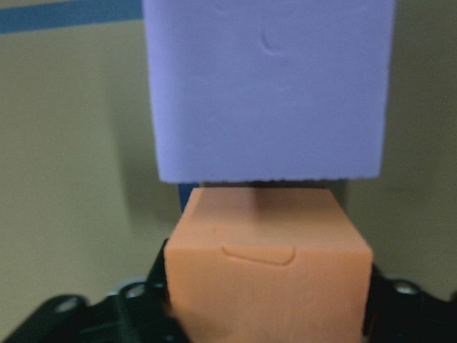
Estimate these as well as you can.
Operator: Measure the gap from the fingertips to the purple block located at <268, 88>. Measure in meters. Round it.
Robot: 0.10
